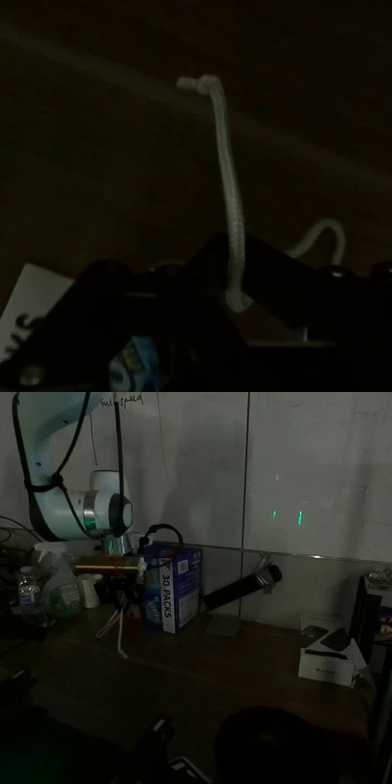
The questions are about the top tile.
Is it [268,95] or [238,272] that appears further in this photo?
[268,95]

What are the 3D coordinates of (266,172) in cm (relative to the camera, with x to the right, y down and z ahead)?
(4.7, -1.6, 27.8)

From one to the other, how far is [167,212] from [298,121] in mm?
106

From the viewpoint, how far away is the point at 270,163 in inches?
10.83

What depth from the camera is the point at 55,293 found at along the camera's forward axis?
273 mm

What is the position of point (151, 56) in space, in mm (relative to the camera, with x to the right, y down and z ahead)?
(-27, -84, 240)

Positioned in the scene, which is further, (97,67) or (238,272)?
(97,67)

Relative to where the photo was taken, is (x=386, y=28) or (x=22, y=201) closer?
(x=386, y=28)

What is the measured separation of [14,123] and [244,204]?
0.536 feet

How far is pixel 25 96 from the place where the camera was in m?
0.24

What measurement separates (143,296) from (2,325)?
0.527 feet

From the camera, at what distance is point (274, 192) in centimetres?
28.5

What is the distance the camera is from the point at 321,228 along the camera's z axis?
0.29 m

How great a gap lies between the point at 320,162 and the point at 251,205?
0.05m

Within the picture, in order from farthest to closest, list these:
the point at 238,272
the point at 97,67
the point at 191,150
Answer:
1. the point at 191,150
2. the point at 97,67
3. the point at 238,272

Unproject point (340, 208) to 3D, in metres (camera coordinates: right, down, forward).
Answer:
(0.101, 0.009, 0.294)

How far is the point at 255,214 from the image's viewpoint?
291mm

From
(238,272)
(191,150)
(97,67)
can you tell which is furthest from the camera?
(191,150)

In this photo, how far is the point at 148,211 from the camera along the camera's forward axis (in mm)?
282

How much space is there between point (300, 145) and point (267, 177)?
3.0 centimetres

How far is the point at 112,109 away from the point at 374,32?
163 mm

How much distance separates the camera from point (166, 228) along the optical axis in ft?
0.95

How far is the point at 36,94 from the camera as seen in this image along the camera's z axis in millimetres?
243
